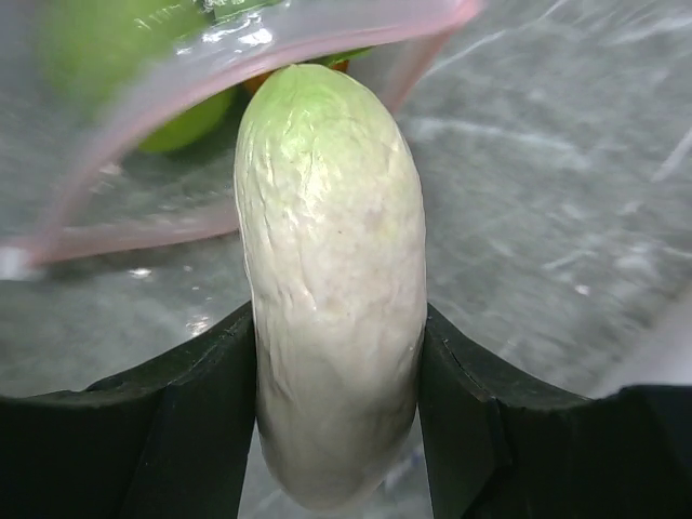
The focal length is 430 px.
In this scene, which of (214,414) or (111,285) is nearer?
(214,414)

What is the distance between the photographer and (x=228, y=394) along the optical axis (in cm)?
10.2

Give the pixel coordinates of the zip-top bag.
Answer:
(141, 141)

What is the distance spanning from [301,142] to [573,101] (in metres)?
0.203

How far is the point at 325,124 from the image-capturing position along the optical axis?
0.108 m

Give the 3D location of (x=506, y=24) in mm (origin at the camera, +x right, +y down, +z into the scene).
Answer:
(89, -136, 245)

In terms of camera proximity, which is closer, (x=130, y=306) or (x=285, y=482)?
(x=285, y=482)

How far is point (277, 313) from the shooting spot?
0.356 ft

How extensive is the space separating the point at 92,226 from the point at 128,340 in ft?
0.205

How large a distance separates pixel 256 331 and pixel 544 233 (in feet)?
0.575

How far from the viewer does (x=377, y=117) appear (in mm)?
117

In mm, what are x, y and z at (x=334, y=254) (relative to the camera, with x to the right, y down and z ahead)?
(-5, -1, 104)

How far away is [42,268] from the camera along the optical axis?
0.710ft

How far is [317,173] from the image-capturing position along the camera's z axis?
0.343ft

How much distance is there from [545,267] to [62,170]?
0.263 m

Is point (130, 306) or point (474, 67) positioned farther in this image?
point (474, 67)

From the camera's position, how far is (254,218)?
11.0cm

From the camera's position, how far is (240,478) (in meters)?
0.113
